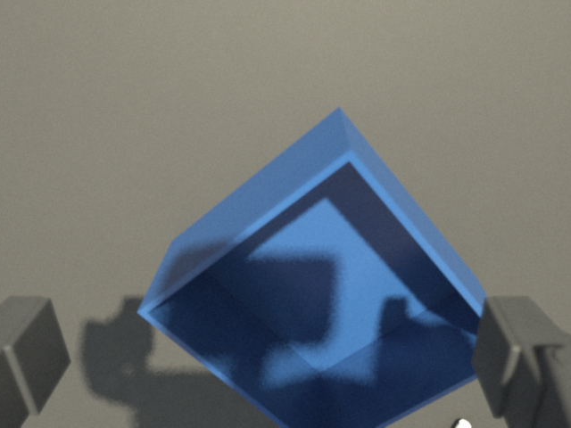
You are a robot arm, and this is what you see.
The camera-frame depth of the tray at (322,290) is 18.8 cm.
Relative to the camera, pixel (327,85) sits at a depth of 15.4 cm.
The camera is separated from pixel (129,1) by 14.5 cm.
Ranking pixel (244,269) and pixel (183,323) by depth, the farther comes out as pixel (244,269).
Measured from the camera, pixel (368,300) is 19.0 cm away.
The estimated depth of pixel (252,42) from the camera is 14.9 cm.
